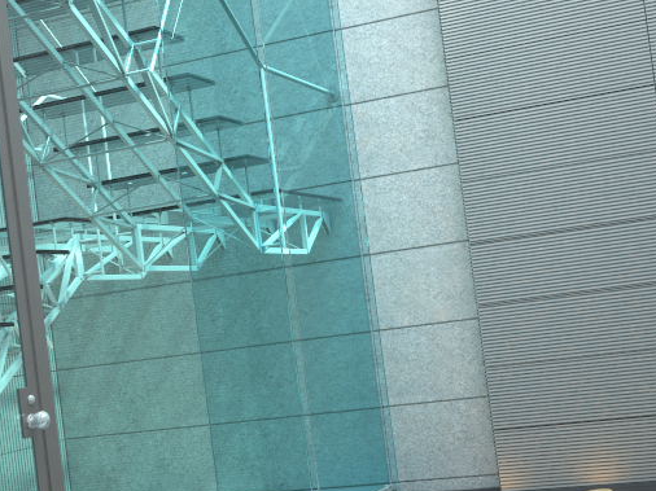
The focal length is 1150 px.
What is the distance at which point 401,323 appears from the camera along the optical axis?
6.00 m

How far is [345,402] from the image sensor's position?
5.10 m

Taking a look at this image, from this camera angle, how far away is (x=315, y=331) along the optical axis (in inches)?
203

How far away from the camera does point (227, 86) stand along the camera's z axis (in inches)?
169

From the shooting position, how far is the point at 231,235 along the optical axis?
168 inches

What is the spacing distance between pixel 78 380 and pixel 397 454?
2767mm

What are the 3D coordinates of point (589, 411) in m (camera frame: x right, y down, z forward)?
(1.26, 0.80, 5.45)

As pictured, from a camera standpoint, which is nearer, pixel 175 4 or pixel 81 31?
pixel 81 31

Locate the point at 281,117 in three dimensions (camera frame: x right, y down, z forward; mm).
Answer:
(-206, -578, 5237)

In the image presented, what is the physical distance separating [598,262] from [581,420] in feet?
2.52

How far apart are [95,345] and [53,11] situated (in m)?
1.08

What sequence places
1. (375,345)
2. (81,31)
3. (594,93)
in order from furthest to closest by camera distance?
1. (594,93)
2. (375,345)
3. (81,31)

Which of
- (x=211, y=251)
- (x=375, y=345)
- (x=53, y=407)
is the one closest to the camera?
(x=53, y=407)

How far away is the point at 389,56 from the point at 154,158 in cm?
218

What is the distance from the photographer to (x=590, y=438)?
17.9ft

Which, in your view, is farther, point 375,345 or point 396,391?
point 396,391

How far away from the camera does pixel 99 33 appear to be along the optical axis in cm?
399

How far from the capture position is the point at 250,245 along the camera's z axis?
4.24 meters

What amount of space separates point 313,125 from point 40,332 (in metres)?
2.08

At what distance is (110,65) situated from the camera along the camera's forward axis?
4026 millimetres

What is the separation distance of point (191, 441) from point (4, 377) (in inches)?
41.0

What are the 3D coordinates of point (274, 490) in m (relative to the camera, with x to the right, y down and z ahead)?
(-0.20, 0.90, 4.19)

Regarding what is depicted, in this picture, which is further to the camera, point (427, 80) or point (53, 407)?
point (427, 80)
